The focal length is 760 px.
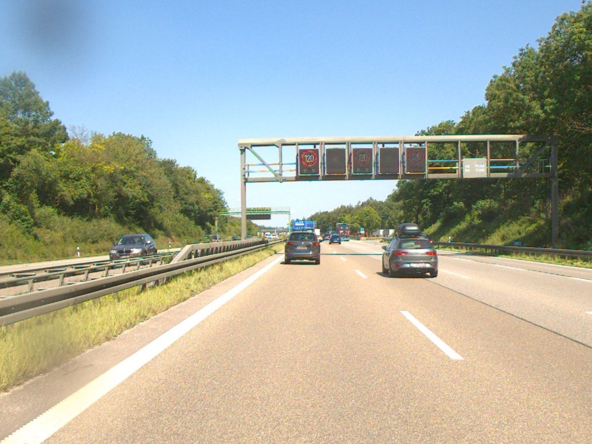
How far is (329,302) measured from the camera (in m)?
16.8

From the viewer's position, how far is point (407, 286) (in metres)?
21.8

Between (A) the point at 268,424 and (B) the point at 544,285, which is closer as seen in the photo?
(A) the point at 268,424

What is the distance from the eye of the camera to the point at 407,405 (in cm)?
681

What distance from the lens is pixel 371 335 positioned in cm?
1134

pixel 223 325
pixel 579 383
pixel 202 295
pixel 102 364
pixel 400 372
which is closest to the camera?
pixel 579 383

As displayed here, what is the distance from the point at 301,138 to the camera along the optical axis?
54.9 meters

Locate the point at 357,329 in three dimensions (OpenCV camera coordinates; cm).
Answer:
(98, 164, 1213)

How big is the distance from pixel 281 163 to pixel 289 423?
4887cm

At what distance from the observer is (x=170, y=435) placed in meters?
5.78

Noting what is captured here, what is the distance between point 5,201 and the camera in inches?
2968

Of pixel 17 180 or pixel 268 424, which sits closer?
pixel 268 424

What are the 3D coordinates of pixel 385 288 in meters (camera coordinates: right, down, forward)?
(2.50, 1.77, 21.17)

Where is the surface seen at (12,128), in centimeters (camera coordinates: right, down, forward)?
(-2909, -914, 7944)

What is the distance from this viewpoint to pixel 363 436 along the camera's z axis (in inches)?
226

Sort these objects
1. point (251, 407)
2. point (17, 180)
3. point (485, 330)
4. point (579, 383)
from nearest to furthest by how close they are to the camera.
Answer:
point (251, 407) < point (579, 383) < point (485, 330) < point (17, 180)

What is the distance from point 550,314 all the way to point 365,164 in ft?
132

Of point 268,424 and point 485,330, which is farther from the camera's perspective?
point 485,330

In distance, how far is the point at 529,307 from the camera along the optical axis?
15.6 meters

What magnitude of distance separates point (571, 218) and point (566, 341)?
46.0 metres

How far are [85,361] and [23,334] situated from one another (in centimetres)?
76

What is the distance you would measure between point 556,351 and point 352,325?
149 inches

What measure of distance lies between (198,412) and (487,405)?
2567 millimetres
